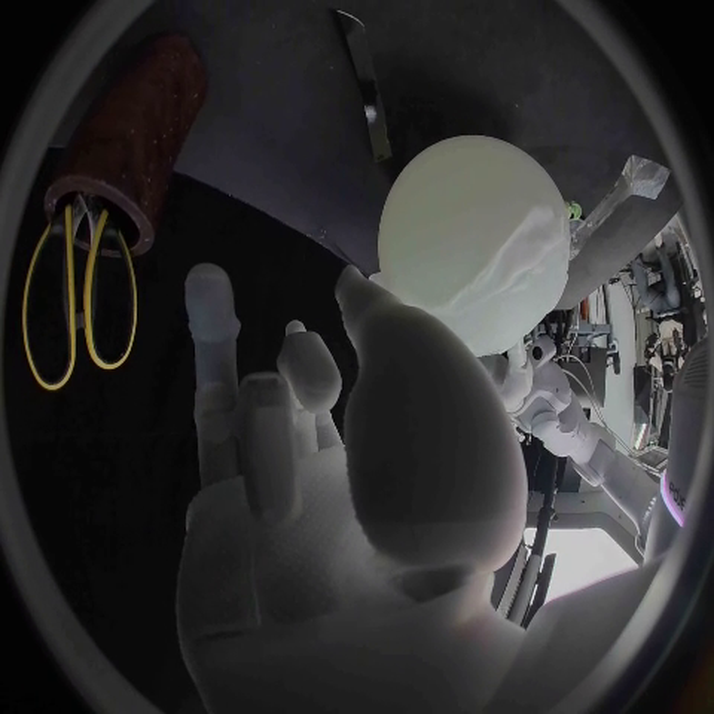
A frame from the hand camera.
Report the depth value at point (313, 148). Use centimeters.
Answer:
Around 15.7cm.
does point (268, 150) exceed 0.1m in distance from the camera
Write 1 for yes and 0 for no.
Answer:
1
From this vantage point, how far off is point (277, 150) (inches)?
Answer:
Around 6.1in.
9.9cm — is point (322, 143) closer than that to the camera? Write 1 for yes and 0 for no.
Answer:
0
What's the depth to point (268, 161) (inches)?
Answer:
Around 6.5in.
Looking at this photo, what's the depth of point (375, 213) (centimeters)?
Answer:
Around 24.7cm.
